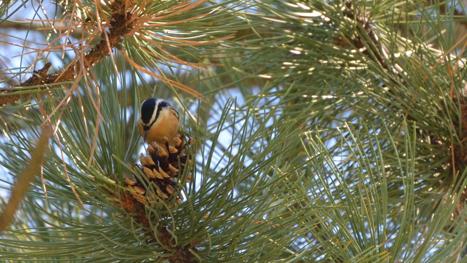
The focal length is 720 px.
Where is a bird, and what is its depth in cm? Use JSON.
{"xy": [158, 121], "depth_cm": 67.0}
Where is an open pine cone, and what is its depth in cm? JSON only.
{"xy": [161, 171], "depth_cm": 52.0}
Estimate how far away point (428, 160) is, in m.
0.642
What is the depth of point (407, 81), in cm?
62.5
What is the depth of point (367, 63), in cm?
65.4
